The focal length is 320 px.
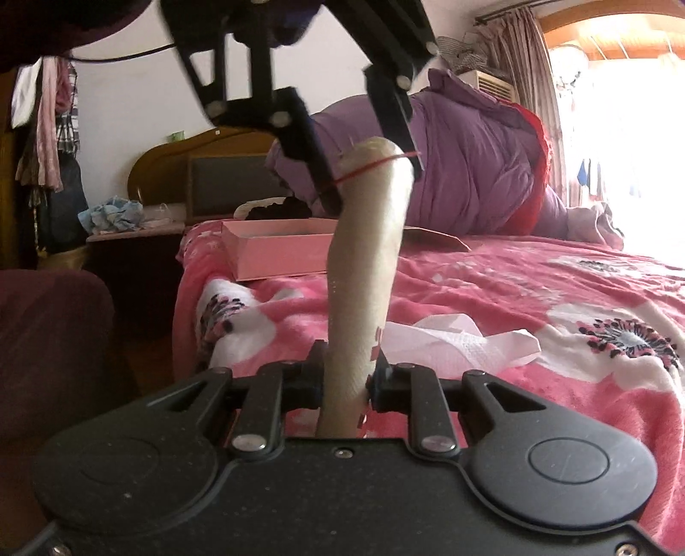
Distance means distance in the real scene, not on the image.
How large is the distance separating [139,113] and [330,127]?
140.0 cm

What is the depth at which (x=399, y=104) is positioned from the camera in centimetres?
14.6

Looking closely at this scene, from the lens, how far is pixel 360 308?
0.110 meters

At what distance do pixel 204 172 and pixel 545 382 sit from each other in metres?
1.710

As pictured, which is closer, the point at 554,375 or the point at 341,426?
the point at 341,426

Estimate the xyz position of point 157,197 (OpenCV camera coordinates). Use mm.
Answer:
(-1022, -430, 1495)

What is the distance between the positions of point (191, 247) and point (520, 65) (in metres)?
2.799

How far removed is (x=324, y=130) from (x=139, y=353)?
1181mm

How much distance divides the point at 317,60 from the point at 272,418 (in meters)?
2.232

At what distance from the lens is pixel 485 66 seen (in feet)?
6.690

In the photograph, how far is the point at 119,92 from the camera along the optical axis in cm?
126.6

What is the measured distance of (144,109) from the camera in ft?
4.519

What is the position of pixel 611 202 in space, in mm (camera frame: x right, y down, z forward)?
(2651, -725, 2272)

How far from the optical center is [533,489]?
3.7cm

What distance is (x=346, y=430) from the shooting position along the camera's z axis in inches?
3.94

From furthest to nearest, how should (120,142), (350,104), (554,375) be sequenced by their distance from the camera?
(120,142), (350,104), (554,375)

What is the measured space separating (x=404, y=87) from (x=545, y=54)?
282.2 cm

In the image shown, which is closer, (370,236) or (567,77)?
(370,236)

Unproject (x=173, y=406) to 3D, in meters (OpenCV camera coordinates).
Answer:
(-0.043, 0.033, 0.068)

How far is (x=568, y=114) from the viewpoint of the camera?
1.981m

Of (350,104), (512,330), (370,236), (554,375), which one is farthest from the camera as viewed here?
(350,104)

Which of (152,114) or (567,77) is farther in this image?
(567,77)

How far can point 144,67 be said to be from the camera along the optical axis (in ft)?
4.230
